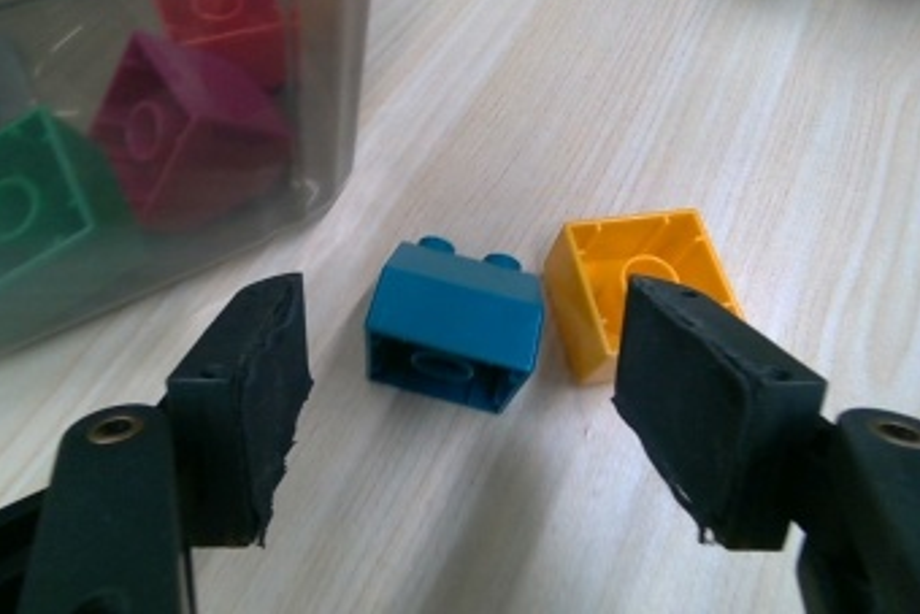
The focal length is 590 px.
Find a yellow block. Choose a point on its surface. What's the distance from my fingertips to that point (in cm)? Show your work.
Where the fingertips would meet: at (463, 328), depth: about 11.4 cm
Yellow block: at (656, 244), depth: about 13.5 cm
Ahead = object depth - fingertip depth = 13.5 - 11.4 = 2.1 cm
Right of the fingertips: about 4.6 cm
Down from the fingertips: about -1.8 cm
Distance = sqrt(ahead^2 + right^2 + down^2) = sqrt(2.1^2 + 4.6^2 + (-1.8)^2) = 5.4 cm
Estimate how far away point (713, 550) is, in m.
0.12
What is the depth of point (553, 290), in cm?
14.2
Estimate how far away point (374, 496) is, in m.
0.12
